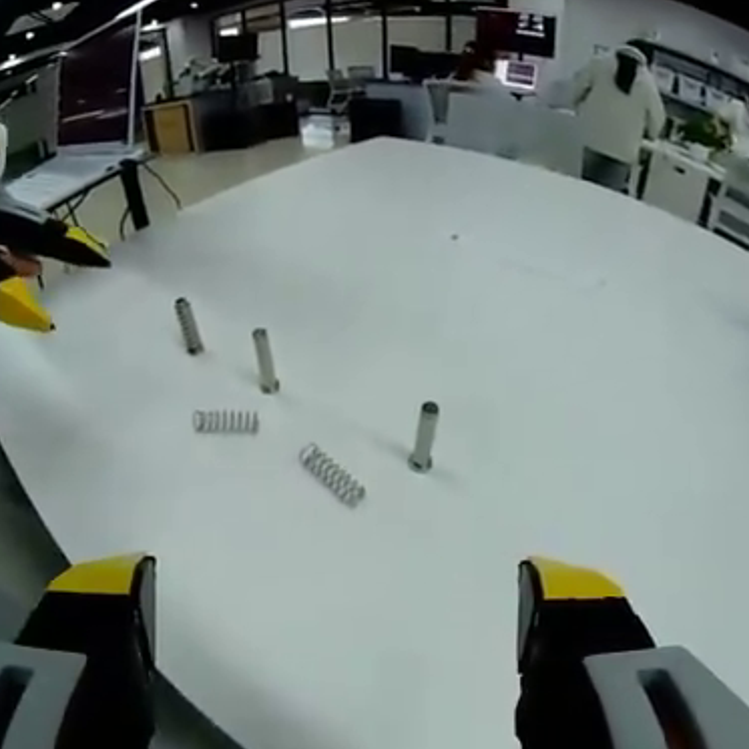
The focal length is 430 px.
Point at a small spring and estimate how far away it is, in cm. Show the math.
Position in the image: (318, 462)
Opposite edges: (302, 449), (360, 500)
Span in the image = sqrt((360 - 302)^2 + (500 - 449)^2) = 77 px
Physical span: about 5.4 cm
Depth = focal length * physical span / span in the image = 430 * 5.4 / 77 = 30.2 cm
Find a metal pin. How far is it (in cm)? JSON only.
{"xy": [420, 460], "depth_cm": 28.4}
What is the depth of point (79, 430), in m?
0.332
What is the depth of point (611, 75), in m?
1.443
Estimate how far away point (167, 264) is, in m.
0.557
